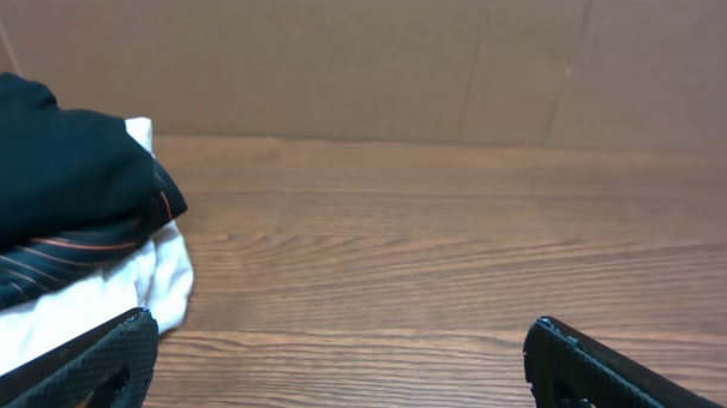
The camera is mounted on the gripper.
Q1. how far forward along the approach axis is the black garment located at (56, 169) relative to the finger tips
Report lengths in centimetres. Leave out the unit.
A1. 15

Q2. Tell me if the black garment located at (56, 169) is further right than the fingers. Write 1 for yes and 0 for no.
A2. 0

